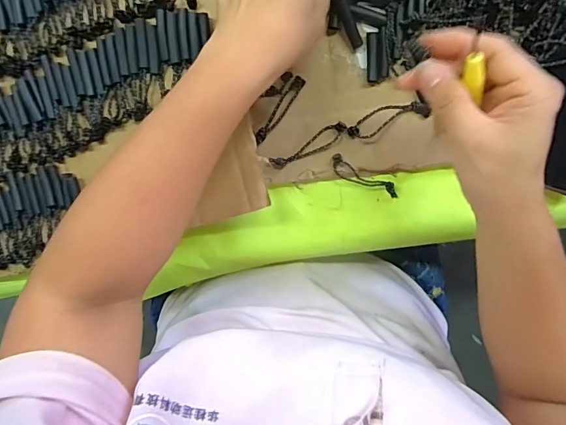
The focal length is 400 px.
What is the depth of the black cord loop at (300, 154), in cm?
33.9
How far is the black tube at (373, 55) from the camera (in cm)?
32.1
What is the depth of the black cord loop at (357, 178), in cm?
34.6
